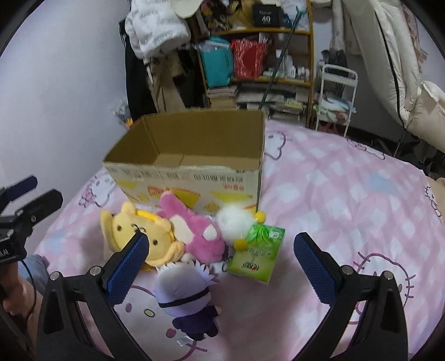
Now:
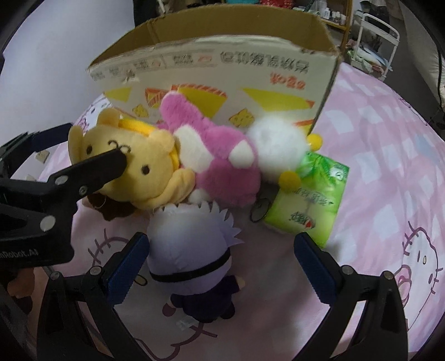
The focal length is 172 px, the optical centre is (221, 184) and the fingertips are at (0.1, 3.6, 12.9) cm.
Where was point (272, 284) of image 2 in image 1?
[240, 310]
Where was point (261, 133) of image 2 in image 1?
[221, 218]
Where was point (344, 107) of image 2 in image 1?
[292, 179]
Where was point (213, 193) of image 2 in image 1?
[195, 255]
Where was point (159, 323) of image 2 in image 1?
[163, 342]
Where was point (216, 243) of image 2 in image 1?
[199, 283]
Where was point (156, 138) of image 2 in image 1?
[160, 224]
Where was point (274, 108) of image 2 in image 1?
[229, 200]
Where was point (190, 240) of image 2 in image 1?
[184, 280]
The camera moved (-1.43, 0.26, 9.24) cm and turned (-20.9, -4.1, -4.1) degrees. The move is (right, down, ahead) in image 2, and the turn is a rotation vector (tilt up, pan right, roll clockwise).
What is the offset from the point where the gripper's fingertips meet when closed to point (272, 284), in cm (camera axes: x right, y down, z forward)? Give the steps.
In image 1: (240, 310)
Lens distortion: too large to triangulate
Estimated depth ≈ 12.7 cm
Right of the camera ≈ 4.5 cm
Down from the camera ≈ 8.7 cm
From the fingertips = (right, down, depth) - fingertips = (4.5, 8.7, 12.7) - (0.1, 3.6, 12.9) = (4.4, 5.1, -0.2) cm
Between the fingers? no
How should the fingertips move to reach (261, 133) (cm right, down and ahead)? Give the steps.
In image 1: (221, 218)
Lens distortion: small
Corrected for the turn = (221, 218) rotated by (20.9, 4.1, 4.1) degrees = (233, 155)
Shift in x = 233 - 261 = -28 px
Pixels from centre = 233 - 221 = 12 px
Depth = (focal length · move right - pixels from centre · move ahead) / shift = (172 · (-1.43) - 12 · 9.24) / (-28) = (-245.96 - 110.88) / (-28) = -356.84 / (-28) = 12.7 cm
Right of the camera ≈ 3.1 cm
Down from the camera ≈ -4.0 cm
From the fingertips = (right, down, depth) - fingertips = (3.1, -4.0, 12.7) - (0.1, 3.6, 12.9) = (3.0, -7.6, -0.2) cm
Between the fingers? no
